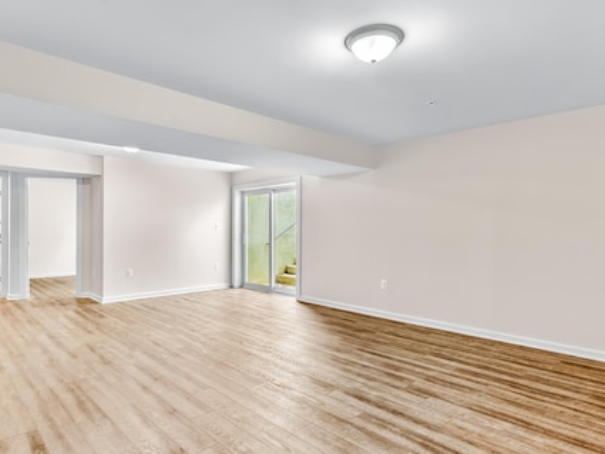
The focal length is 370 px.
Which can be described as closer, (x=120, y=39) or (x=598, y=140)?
(x=120, y=39)

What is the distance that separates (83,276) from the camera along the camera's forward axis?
6547 millimetres

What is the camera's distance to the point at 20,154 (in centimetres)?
552

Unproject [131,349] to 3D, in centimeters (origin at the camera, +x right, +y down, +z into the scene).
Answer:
(-176, 126, 371)

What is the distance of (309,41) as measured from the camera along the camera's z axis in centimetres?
243

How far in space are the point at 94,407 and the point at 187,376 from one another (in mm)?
741

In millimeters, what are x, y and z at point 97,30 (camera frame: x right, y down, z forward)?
(-1253, -1192, 2256)

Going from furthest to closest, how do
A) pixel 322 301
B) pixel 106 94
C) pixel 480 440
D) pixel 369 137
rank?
pixel 322 301 → pixel 369 137 → pixel 106 94 → pixel 480 440

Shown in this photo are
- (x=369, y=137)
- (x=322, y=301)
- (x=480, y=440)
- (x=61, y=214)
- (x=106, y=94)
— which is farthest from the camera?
(x=61, y=214)

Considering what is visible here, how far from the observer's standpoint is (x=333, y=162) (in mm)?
4908

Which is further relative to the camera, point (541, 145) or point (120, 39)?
point (541, 145)

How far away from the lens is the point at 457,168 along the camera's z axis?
463cm

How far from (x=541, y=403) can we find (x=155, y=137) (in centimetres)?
388

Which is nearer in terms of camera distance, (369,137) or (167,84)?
(167,84)

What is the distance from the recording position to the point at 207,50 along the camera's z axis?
8.25ft

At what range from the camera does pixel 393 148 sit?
527 centimetres

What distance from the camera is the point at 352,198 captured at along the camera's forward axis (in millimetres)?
5714

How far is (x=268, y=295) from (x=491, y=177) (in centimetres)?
424

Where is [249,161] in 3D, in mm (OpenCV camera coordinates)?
(-697, -843, 4842)

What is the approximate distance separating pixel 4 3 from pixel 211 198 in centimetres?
561

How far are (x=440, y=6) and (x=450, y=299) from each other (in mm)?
3482

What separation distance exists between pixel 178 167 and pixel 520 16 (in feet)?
19.7

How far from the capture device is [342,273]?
5.82 meters
